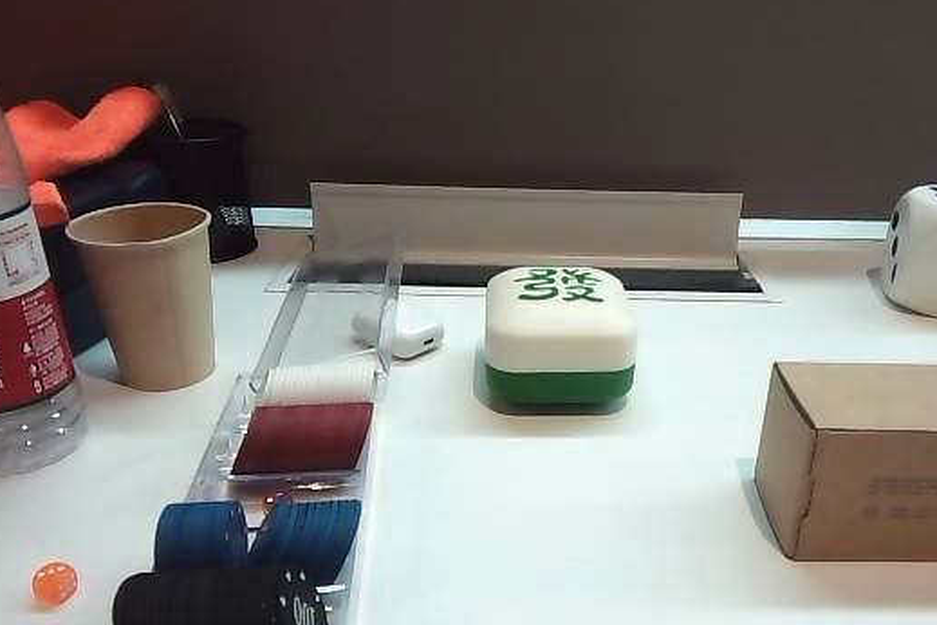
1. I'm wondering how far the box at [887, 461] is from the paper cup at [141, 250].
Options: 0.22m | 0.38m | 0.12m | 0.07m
0.38m
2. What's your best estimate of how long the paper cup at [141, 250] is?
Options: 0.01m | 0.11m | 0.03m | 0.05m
0.11m
